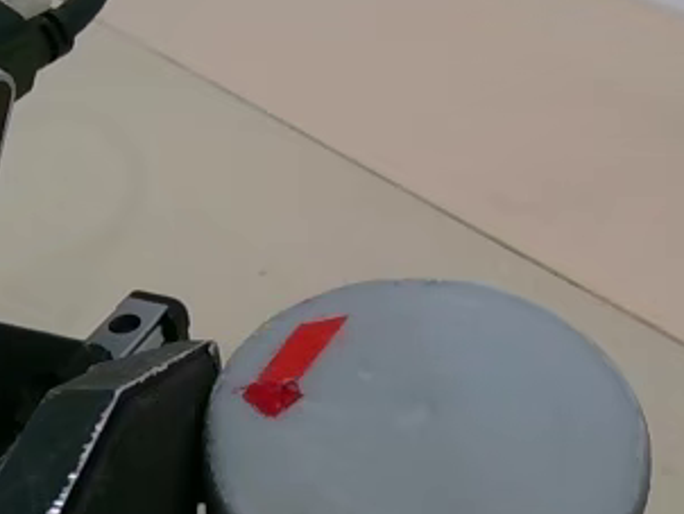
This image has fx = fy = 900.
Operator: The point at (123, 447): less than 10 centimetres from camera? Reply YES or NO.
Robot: YES.
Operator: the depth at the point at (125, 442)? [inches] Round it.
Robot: 3 inches.
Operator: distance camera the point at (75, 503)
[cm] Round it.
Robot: 7 centimetres.
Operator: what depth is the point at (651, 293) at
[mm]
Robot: 329 millimetres.
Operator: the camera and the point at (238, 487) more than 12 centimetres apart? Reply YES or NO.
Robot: NO.
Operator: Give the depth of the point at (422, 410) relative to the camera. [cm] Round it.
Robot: 9 centimetres.
